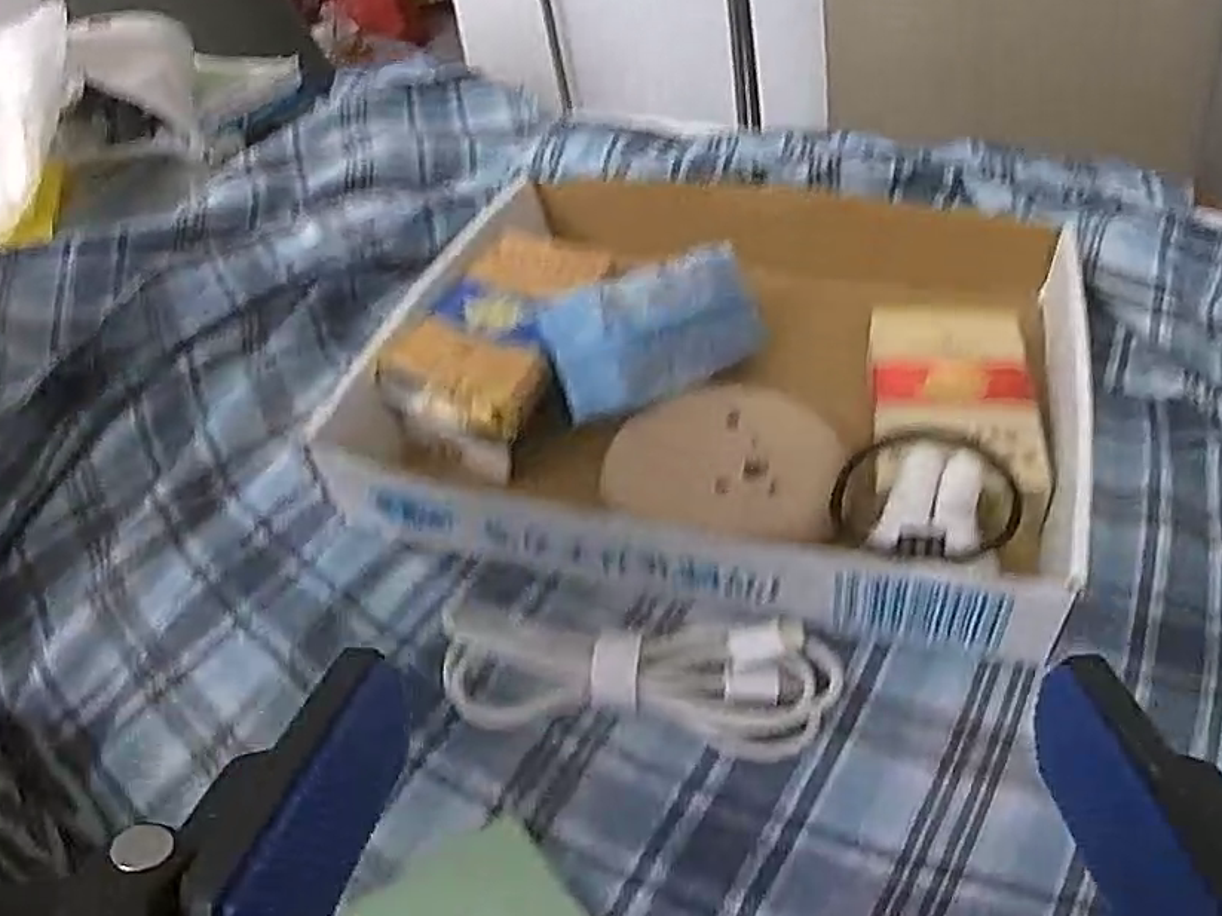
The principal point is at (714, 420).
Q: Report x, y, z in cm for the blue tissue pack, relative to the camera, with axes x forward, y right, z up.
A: [30.5, -2.5, 2.5]
